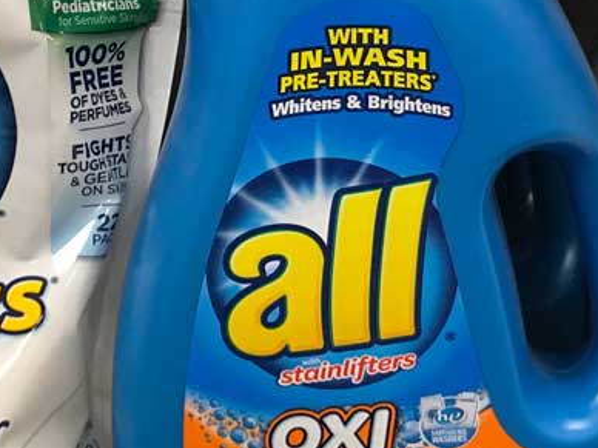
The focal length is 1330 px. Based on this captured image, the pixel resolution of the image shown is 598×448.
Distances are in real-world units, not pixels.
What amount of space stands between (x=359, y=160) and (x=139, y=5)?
4.6 inches

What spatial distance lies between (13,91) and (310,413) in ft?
0.56

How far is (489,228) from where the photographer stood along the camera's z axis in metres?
0.51

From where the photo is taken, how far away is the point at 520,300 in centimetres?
59

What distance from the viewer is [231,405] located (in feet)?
1.70

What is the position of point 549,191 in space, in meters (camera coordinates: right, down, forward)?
(0.11, -0.01, 0.59)

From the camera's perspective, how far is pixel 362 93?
1.60ft

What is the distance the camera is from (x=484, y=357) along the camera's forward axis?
51 cm

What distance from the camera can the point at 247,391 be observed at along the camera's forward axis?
20.3 inches

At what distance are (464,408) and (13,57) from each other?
0.73 ft

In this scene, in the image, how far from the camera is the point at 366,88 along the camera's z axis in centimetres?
49

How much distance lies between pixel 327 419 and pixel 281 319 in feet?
0.14

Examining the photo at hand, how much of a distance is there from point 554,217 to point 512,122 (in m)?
0.11

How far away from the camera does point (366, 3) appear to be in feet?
1.57

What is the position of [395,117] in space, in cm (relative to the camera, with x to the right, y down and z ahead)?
(4, -4, 49)

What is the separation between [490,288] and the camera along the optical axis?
507 mm

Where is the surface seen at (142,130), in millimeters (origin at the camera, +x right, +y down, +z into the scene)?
(-65, -40, 558)

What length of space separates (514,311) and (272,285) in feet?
0.32

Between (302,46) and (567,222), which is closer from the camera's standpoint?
(302,46)
